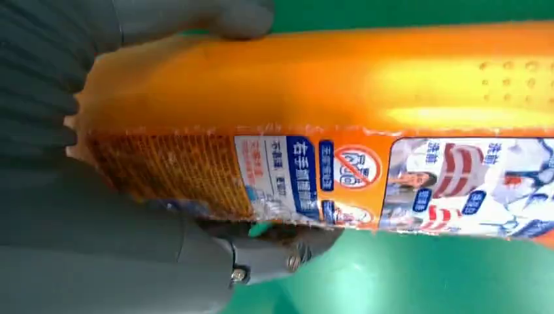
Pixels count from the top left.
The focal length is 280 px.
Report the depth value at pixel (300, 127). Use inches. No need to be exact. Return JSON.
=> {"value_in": 3}
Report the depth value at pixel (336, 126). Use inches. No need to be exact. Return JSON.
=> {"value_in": 3}
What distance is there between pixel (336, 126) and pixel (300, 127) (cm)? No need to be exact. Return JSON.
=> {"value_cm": 1}
